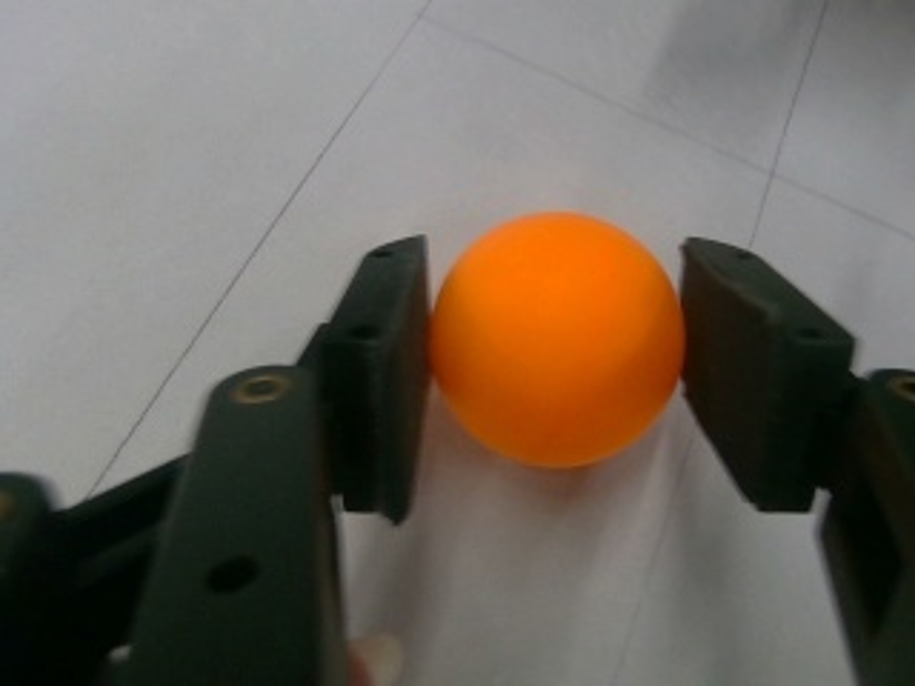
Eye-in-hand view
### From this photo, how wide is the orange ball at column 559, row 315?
Approximately 1.5 inches

